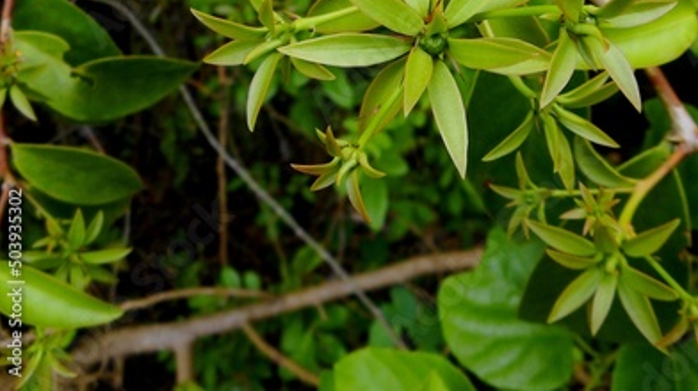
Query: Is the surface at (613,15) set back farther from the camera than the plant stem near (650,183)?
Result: no
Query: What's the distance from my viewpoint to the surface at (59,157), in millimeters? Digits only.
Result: 371
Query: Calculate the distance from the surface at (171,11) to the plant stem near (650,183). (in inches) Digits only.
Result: 12.1
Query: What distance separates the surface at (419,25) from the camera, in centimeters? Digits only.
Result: 27.0
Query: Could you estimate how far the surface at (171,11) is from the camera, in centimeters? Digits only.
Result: 57.8
